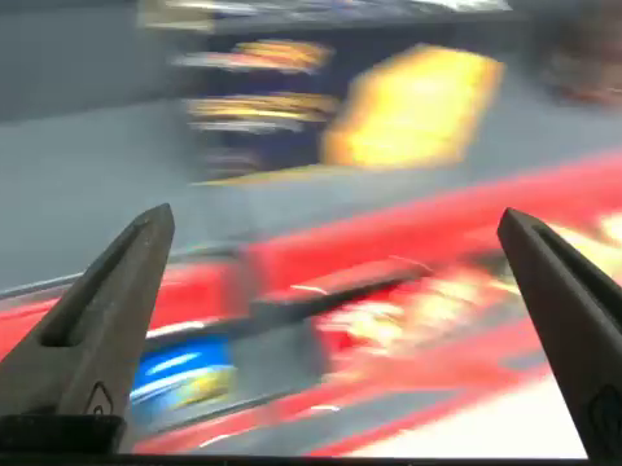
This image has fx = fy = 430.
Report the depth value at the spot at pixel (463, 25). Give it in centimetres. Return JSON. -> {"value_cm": 20.8}
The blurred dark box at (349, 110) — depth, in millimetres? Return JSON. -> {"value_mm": 237}
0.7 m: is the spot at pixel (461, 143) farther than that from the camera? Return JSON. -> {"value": false}
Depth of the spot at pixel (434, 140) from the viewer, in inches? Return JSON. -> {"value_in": 10.7}
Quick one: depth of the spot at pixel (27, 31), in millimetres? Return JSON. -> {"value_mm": 336}
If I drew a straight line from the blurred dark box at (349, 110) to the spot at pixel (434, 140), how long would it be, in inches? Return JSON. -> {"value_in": 2.6}
